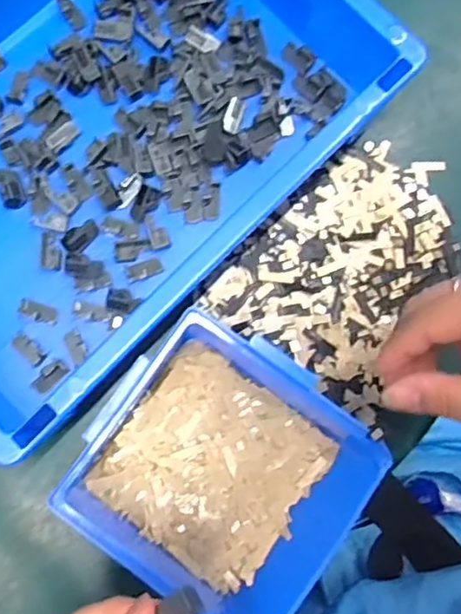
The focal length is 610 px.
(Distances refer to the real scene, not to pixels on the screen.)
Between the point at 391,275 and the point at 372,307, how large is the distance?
24 mm

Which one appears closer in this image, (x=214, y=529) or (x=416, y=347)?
(x=416, y=347)

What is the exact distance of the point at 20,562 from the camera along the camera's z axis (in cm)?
33.9

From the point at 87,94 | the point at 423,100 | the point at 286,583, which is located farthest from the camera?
the point at 423,100

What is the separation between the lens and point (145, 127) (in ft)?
1.179

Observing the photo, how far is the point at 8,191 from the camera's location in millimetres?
345

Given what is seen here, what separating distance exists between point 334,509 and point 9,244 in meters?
0.236

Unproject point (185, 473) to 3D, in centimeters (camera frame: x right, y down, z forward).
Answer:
(-2.6, 9.3, 33.7)

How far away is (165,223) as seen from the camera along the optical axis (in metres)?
0.357

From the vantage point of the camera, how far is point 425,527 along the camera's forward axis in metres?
0.405

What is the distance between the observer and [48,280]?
1.127 feet

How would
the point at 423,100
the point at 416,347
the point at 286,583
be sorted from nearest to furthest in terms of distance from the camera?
the point at 416,347, the point at 286,583, the point at 423,100

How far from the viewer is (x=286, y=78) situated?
1.247ft

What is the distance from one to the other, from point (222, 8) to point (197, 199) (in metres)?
0.125

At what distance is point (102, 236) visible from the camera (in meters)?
0.347

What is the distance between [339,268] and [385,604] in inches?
7.27

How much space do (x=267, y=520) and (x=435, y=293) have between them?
0.155 metres

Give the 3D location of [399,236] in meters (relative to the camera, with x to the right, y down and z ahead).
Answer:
(0.104, -0.044, 0.382)

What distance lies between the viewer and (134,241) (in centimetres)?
35.0

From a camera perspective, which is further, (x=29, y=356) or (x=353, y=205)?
(x=353, y=205)

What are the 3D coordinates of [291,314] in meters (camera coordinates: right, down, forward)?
(0.036, 0.004, 0.365)

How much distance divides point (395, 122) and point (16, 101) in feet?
0.776
